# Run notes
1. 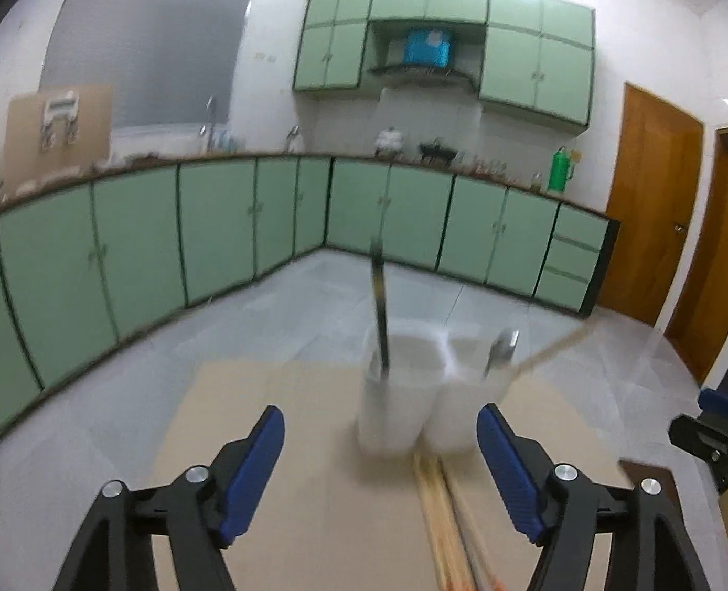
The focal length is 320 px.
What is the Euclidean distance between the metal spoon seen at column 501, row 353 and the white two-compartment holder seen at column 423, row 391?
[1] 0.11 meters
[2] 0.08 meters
1
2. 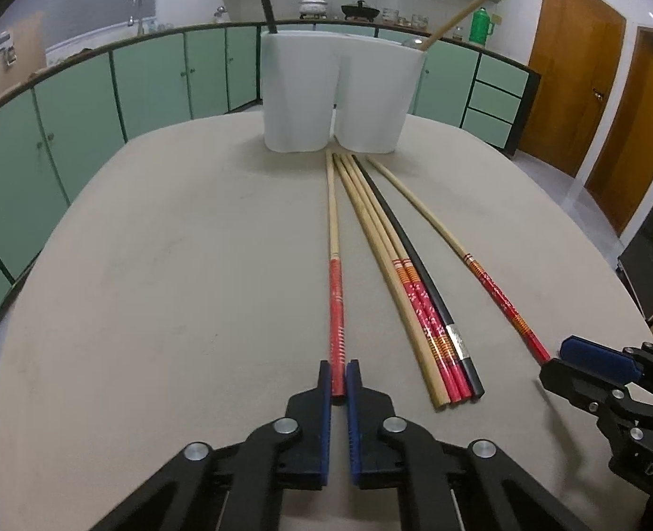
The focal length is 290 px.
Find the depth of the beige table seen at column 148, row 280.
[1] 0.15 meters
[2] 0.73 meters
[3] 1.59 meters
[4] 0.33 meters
1
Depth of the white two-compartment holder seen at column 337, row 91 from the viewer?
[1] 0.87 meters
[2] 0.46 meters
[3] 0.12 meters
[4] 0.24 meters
4
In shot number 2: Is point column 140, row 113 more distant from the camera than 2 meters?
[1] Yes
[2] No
2
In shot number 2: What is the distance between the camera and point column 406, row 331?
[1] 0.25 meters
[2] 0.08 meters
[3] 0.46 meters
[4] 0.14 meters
4
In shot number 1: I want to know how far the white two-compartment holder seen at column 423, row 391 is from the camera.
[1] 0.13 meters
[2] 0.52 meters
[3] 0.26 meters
3
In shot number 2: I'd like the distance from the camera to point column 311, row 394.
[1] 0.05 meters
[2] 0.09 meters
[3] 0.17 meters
2
